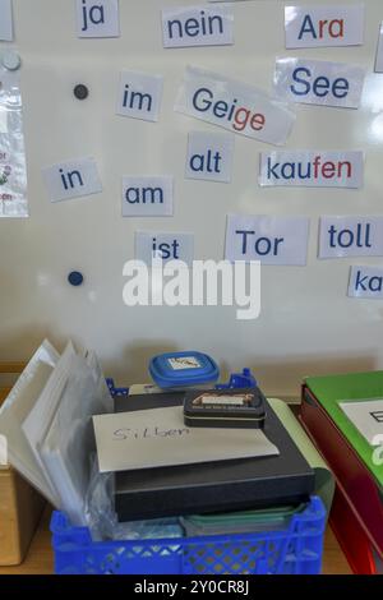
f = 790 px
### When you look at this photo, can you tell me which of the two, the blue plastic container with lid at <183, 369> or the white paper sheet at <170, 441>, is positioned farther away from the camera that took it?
The blue plastic container with lid

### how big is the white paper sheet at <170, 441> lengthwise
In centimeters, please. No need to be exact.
Roughly 25 centimeters

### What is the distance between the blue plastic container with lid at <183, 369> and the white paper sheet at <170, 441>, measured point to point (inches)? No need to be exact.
Roughly 8 inches

